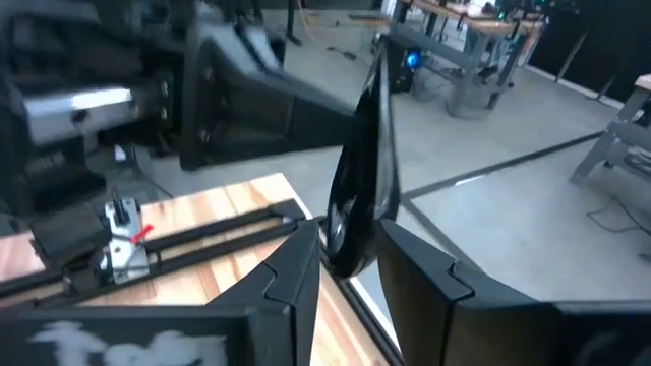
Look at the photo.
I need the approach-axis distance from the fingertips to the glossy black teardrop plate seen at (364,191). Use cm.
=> Approximately 2.4 cm.
